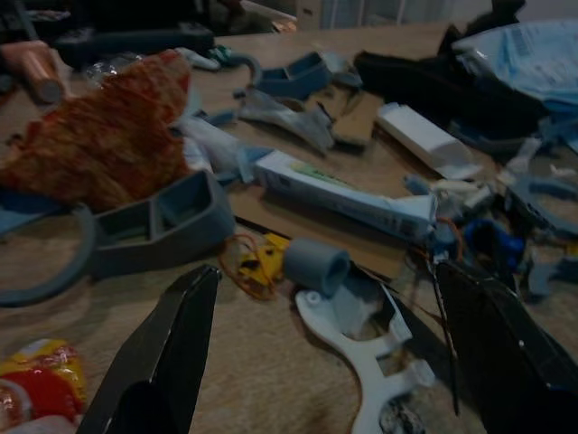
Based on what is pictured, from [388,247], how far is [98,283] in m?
0.180

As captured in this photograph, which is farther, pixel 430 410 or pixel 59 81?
pixel 59 81

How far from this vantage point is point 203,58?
0.483 m

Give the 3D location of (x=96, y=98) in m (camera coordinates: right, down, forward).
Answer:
(-0.133, -0.080, 0.251)

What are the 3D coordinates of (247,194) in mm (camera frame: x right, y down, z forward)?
(-35, -16, 282)

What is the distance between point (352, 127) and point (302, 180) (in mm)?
138

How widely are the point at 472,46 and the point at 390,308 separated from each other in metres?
0.335

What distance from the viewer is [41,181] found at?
0.828 ft

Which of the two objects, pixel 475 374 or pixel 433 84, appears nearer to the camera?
pixel 475 374

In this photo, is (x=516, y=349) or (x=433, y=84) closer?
(x=516, y=349)

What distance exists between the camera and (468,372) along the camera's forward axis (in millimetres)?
87

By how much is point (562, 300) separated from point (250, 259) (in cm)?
18.9

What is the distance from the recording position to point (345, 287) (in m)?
0.220

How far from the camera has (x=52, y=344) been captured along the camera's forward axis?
178 mm

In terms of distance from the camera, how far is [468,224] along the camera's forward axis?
25.1cm

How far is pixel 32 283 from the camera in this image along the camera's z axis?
220 mm

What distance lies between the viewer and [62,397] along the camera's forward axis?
0.492 ft
